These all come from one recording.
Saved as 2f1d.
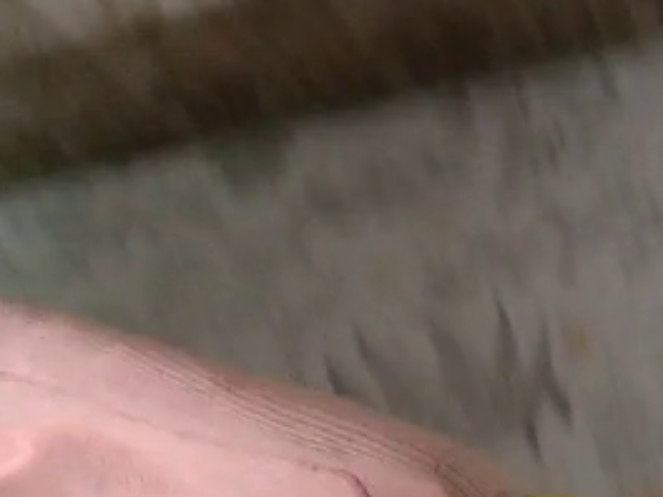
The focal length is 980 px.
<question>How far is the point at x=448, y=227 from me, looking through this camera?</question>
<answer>19.2 inches</answer>
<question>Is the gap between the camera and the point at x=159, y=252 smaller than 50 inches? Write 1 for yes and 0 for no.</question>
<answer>1</answer>
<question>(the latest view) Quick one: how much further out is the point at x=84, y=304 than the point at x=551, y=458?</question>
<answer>6.6 inches</answer>
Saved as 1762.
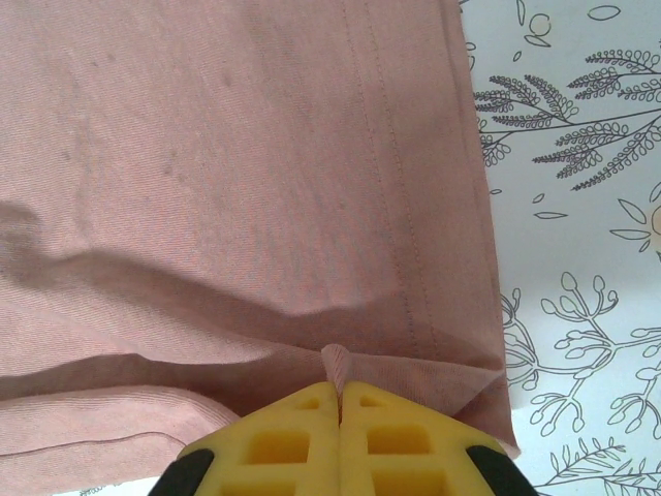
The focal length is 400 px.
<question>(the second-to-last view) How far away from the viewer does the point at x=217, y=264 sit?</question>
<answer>21.6 inches</answer>
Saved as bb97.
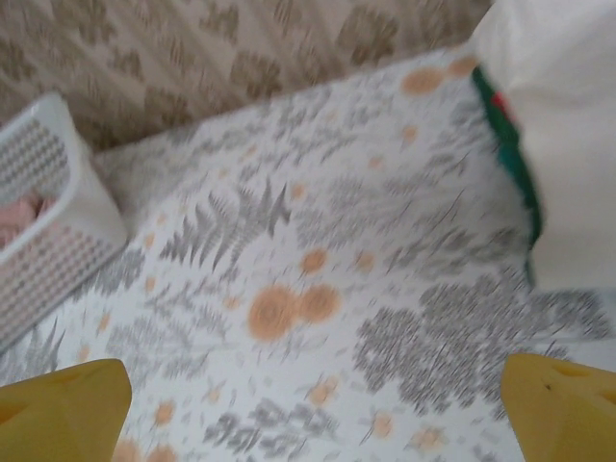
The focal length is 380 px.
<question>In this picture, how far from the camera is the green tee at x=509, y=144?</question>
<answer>10.7 inches</answer>
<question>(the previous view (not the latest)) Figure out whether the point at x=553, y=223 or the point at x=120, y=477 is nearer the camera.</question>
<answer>The point at x=553, y=223</answer>
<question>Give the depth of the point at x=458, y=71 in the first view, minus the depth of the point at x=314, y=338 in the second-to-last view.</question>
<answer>16.1 inches</answer>
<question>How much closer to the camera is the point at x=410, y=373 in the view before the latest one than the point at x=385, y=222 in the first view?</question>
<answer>15.2 inches</answer>
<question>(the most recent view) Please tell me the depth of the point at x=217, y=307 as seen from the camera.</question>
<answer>13.2 inches</answer>
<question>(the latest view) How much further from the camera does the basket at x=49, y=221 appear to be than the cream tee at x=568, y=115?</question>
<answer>6.1 inches</answer>
